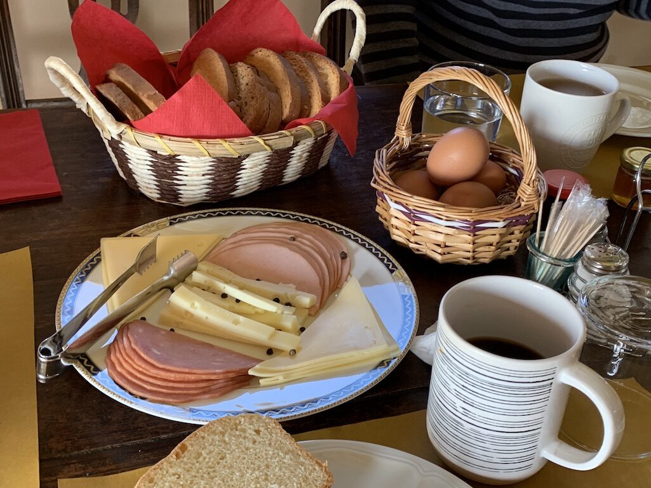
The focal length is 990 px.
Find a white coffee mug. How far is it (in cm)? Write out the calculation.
Location: (570, 111)
Opposite edges: (564, 169), (575, 61)
Apparent size = sqrt((575 - 564)**2 + (169 - 61)**2) = 109 px
Actual size ~ 10.7 cm
Depth = focal length * actual size / apparent size = 990 * 10.7 / 109 = 97.2 cm
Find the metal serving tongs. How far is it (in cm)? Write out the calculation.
Location: (69, 353)
Opposite edges: (36, 369), (188, 252)
Apparent size = sqrt((188 - 36)**2 + (369 - 252)**2) = 192 px
Actual size ~ 14.8 cm
Depth = focal length * actual size / apparent size = 990 * 14.8 / 192 = 76.3 cm
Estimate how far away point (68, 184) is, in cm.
97.4
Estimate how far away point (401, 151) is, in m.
0.922
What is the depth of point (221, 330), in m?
0.783
